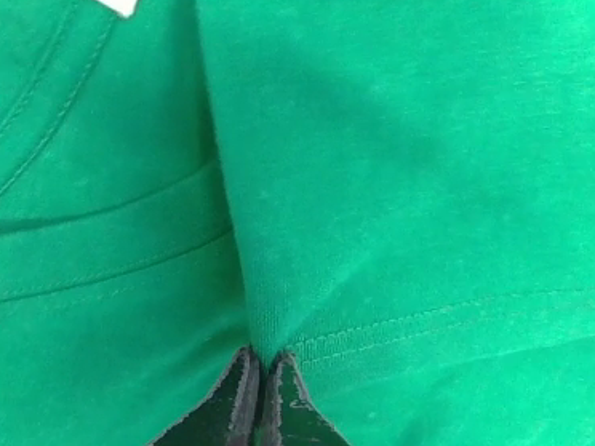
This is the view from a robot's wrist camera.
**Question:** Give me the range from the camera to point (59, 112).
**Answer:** roughly 15 cm

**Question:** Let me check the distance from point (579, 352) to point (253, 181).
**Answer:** roughly 15 cm

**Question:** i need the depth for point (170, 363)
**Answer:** roughly 18 cm

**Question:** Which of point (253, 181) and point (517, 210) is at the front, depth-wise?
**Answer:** point (253, 181)

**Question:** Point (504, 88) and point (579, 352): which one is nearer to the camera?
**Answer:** point (504, 88)

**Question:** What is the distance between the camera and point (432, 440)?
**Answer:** roughly 22 cm

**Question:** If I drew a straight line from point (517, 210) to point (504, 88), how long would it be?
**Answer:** roughly 4 cm

